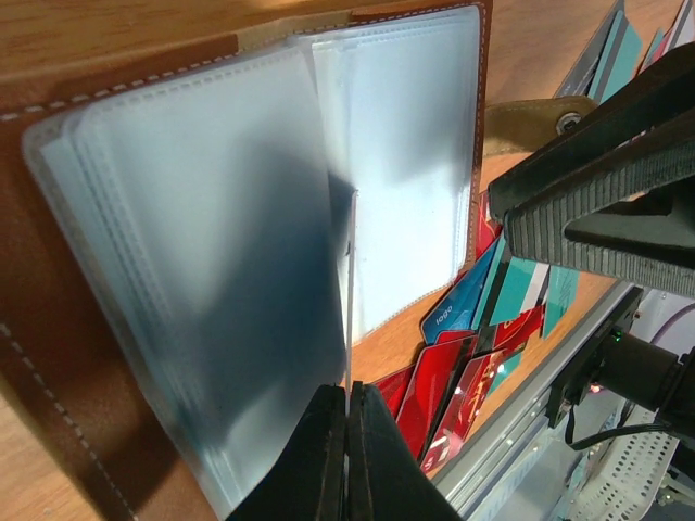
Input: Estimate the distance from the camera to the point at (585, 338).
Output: 402 mm
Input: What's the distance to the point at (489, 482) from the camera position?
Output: 362 mm
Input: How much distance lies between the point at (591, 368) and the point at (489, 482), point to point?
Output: 165 mm
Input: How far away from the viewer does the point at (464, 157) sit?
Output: 151 mm
